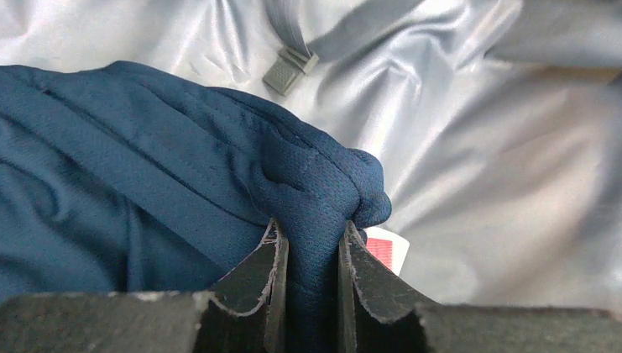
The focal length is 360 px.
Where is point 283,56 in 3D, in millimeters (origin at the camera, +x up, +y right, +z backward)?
(78, -18, -237)

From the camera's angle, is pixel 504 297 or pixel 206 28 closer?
pixel 504 297

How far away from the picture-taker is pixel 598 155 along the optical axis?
18.9 centimetres

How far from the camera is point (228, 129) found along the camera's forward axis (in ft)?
0.596

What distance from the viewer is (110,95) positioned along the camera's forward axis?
17.4 centimetres

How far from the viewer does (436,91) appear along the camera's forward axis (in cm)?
24.9

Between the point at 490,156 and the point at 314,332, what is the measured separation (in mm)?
178

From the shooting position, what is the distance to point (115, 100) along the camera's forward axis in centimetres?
17.3

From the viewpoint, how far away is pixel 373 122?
231 mm

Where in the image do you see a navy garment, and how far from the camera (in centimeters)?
[122, 164], 16.1 centimeters

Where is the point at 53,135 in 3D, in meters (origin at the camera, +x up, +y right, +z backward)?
(0.018, -0.116, -0.164)

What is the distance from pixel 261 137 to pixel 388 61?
0.104 m

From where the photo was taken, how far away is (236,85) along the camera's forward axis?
0.236m

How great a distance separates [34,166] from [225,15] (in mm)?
137

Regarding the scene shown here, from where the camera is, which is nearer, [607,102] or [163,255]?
[163,255]

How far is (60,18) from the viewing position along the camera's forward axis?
0.232 m

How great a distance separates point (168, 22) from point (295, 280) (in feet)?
0.634

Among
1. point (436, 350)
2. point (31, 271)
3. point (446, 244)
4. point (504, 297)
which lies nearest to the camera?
point (436, 350)
